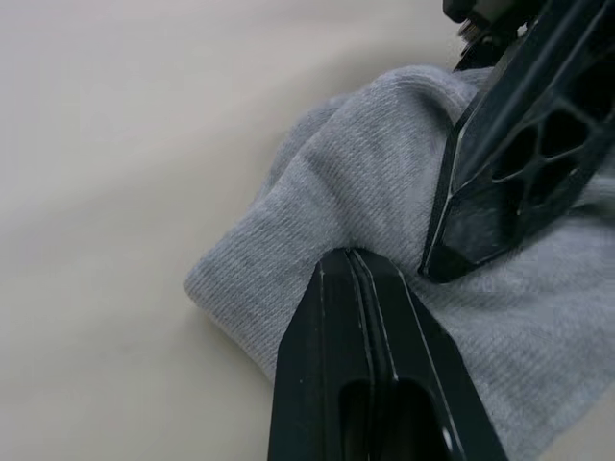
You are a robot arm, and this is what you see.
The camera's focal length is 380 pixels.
Prompt: The spot at pixel x=531, y=286 vs the spot at pixel x=470, y=43: is the first one farther from the camera? Answer in JSON.
Response: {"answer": false}

Prompt: what is distance between the spot at pixel x=257, y=353 and the spot at pixel x=470, y=43
(in cm) Answer in JSON.
Response: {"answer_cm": 11.7}

Prompt: Who's farther from the camera here, the spot at pixel x=493, y=46 or the spot at pixel x=528, y=212? Answer in JSON.
Response: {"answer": "spot at pixel x=493, y=46"}

Prompt: Estimate the real-world distance between the spot at pixel x=528, y=212 and the spot at pixel x=462, y=129. (in cm) Answer in JSON.
Response: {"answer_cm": 2.4}

Prompt: Tell me how far into the scene the spot at pixel x=257, y=353 sits, measured from the camera. (in cm) Answer in JSON.
Response: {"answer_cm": 9.1}

